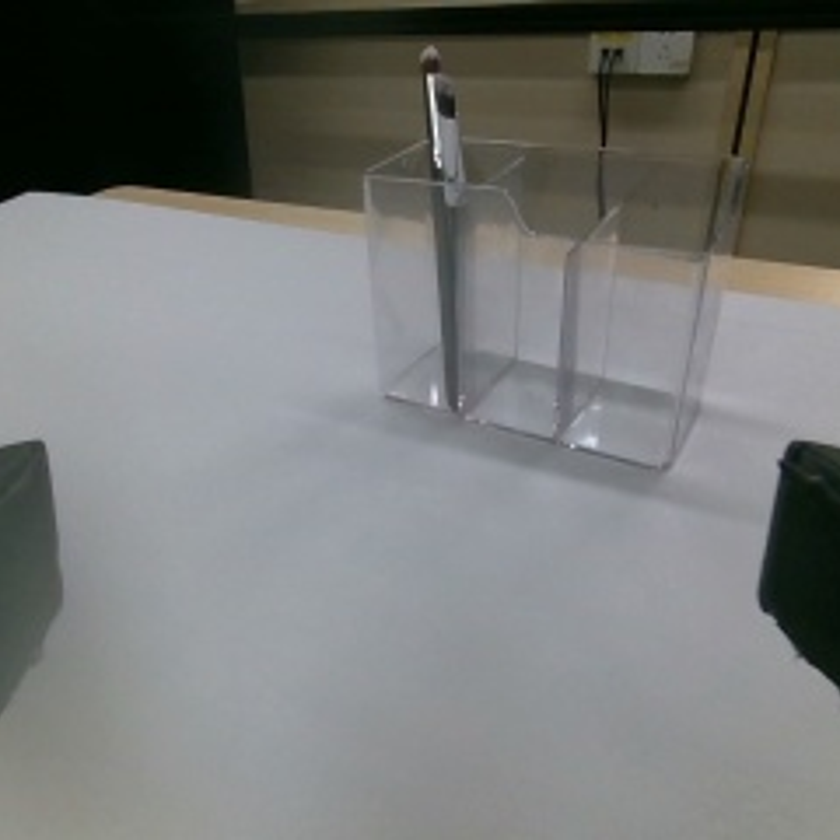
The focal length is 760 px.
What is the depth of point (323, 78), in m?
1.607
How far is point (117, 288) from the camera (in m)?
0.480
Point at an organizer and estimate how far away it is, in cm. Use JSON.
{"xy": [614, 278], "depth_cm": 25.3}
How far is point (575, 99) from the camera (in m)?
1.381
